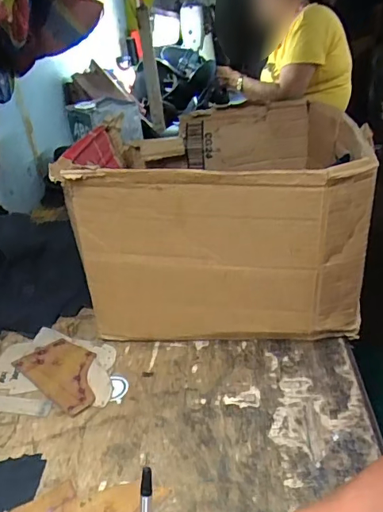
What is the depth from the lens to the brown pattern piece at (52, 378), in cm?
56.7
